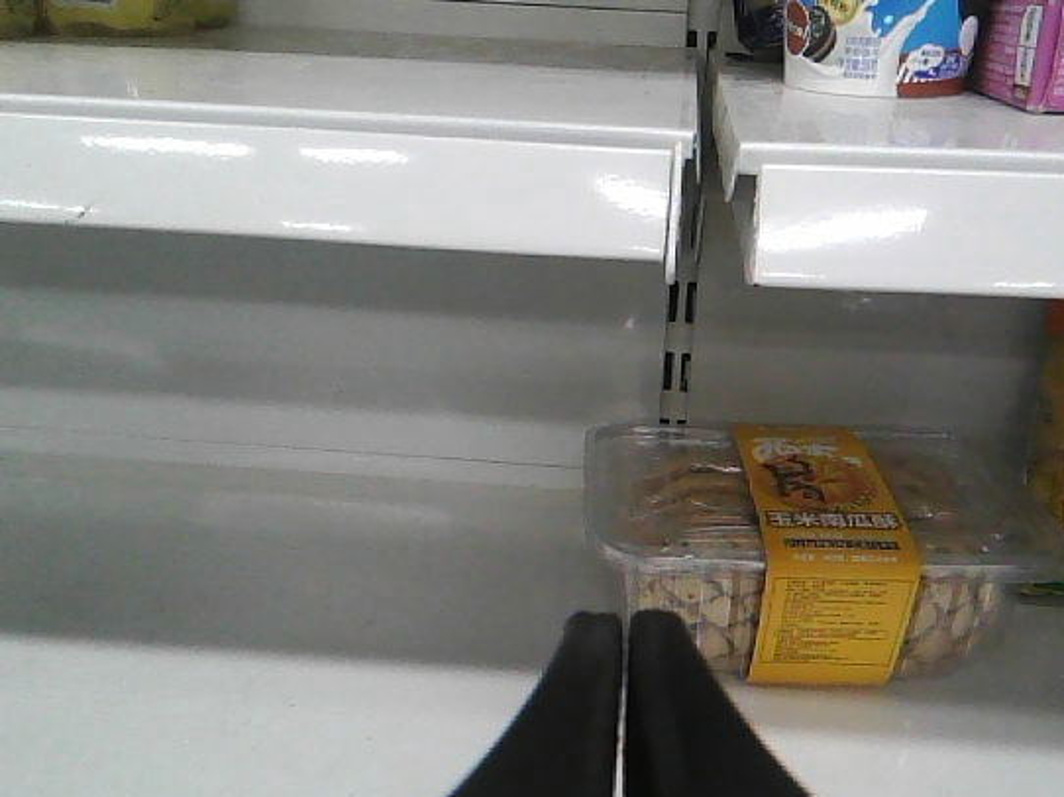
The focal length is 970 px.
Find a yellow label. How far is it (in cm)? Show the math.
Location: (845, 560)
Edges: (765, 557), (916, 549)
Size in pixels = √((916 - 765)² + (557 - 549)²) = 151 px
Actual size ≈ 7.3 cm
Distance = focal length · actual size / size in pixels = 970 · 7.3 / 151 = 46.9 cm
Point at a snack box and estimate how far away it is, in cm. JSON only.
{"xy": [670, 511], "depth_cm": 49.8}
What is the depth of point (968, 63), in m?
0.35
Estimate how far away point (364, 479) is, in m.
0.70
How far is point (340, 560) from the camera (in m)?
0.60
